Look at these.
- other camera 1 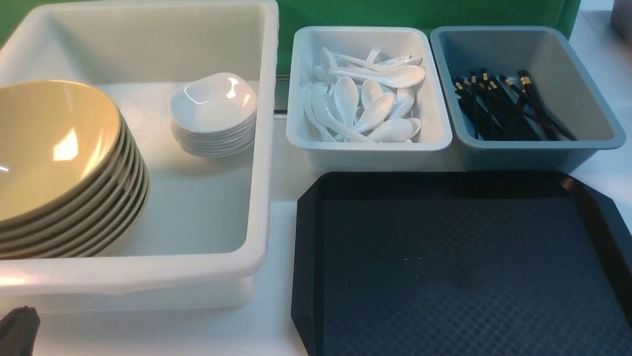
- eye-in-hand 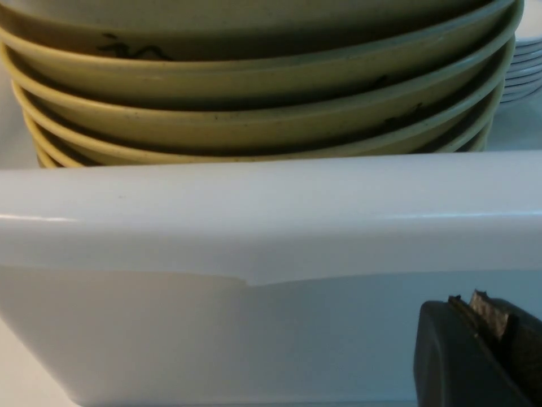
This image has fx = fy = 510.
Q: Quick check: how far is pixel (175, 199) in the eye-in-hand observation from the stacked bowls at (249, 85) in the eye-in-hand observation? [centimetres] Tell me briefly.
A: It's about 4.0 cm.
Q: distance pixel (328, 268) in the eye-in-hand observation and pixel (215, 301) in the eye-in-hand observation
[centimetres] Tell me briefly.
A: The distance is about 6.0 cm.
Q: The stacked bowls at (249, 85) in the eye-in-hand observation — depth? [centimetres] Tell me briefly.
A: 14.4 cm or so.
